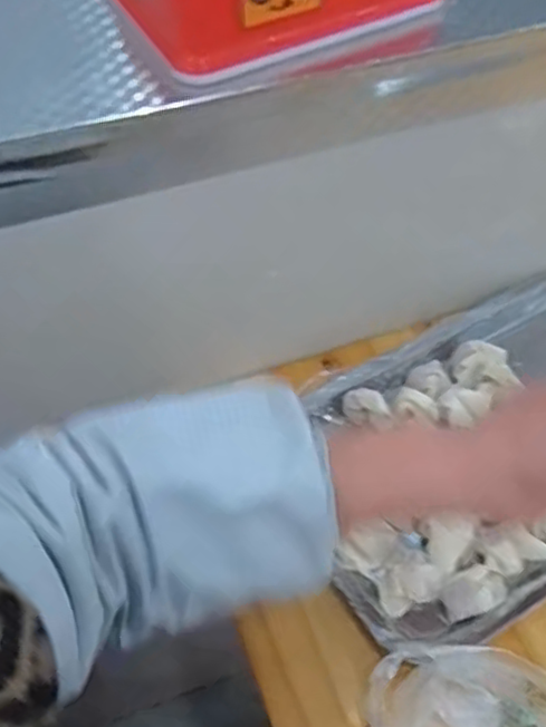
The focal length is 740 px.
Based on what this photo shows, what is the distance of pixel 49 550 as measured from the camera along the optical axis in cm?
30.9

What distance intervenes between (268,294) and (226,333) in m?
0.04

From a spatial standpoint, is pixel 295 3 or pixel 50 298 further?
pixel 50 298

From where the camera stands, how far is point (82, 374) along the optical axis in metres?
0.50

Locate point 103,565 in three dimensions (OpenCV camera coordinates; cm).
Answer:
(-7.2, 8.7, 31.5)

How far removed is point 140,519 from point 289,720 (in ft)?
0.55

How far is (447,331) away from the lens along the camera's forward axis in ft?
1.80

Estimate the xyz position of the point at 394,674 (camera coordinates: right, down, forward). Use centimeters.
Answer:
(6.7, 17.2, 38.5)

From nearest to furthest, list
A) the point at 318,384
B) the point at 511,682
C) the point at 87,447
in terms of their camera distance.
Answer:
the point at 87,447, the point at 511,682, the point at 318,384

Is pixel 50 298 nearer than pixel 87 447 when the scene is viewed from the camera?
No

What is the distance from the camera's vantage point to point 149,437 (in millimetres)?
344

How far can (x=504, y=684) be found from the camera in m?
0.38

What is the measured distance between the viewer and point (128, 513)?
319 millimetres

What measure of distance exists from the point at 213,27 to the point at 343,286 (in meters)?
0.21

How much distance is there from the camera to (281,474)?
32.5 centimetres

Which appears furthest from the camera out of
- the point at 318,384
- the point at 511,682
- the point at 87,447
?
the point at 318,384

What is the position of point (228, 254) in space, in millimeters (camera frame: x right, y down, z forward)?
(-27, -68, 507)

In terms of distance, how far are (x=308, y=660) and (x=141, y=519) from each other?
0.521 feet

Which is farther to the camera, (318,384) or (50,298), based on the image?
(318,384)

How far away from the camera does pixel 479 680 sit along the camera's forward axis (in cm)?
38.5

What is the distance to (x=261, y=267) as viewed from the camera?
0.53m

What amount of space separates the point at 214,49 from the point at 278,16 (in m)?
0.04

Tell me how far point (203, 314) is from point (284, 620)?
0.22 meters
